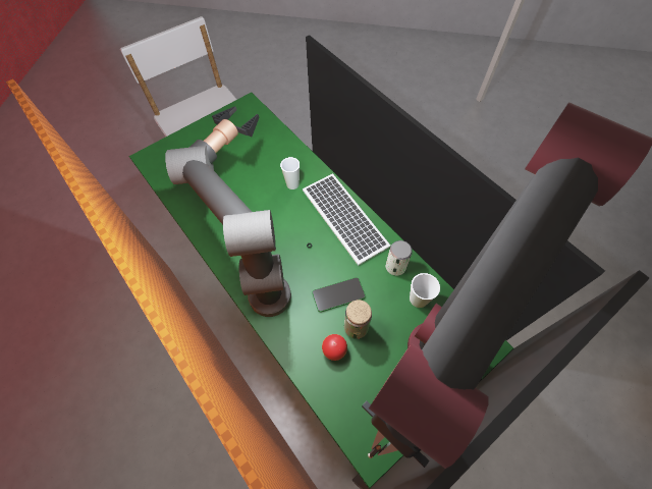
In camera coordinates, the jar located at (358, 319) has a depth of 1.07 m.
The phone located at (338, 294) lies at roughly 1.25 m from the camera.
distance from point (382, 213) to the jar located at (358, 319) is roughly 1.07 m
